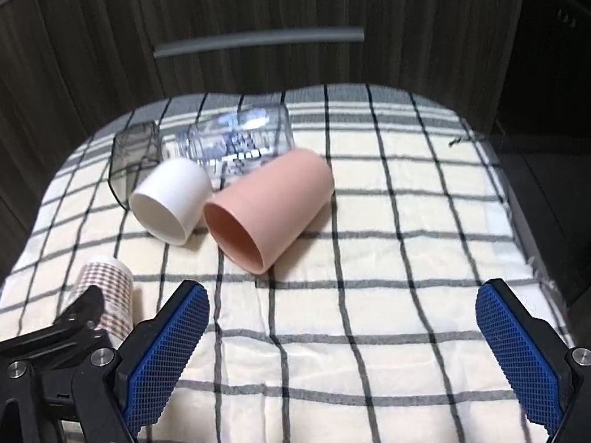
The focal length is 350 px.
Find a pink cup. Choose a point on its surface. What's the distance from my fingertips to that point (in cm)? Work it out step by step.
Where the fingertips would meet: pixel (344, 283), depth ≈ 12.9 cm
Pink cup: pixel (256, 217), depth ≈ 25.0 cm
Ahead = object depth − fingertip depth = 25.0 − 12.9 = 12.1 cm
Right of the fingertips ≈ -6.4 cm
Down from the fingertips ≈ -1.5 cm
Straight-line distance = √(ahead² + right² + down²) = √(12.1² + (-6.4)² + (-1.5)²) = 13.8 cm
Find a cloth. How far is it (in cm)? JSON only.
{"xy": [341, 393], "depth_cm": 21.5}
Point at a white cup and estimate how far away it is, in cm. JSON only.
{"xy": [168, 202], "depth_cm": 26.9}
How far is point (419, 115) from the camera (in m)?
0.450
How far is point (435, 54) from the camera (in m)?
0.861
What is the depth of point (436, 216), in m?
0.329
